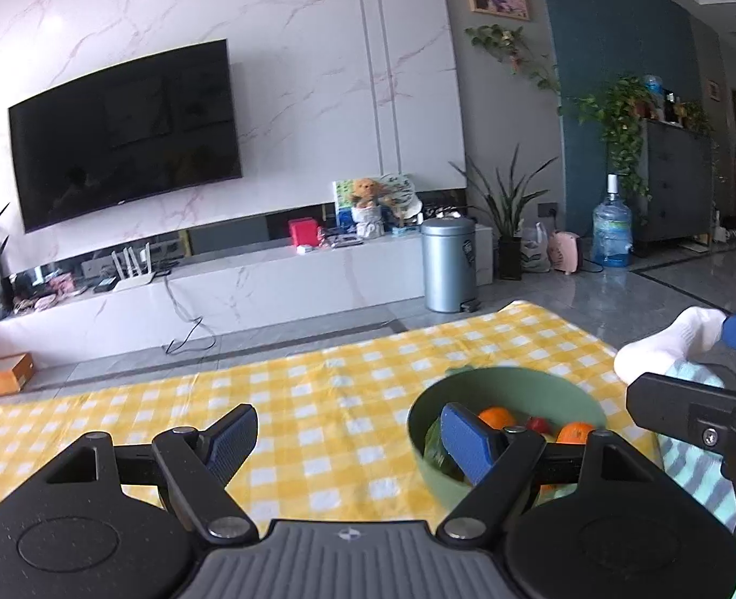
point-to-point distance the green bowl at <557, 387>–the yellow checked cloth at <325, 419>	285 millimetres
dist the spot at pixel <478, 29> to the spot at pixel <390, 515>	2428 millimetres
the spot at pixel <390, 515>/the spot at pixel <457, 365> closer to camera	the spot at pixel <390, 515>
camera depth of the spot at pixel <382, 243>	1866 millimetres
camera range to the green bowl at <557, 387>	388 millimetres
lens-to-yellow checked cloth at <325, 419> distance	495 millimetres
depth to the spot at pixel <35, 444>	432 millimetres
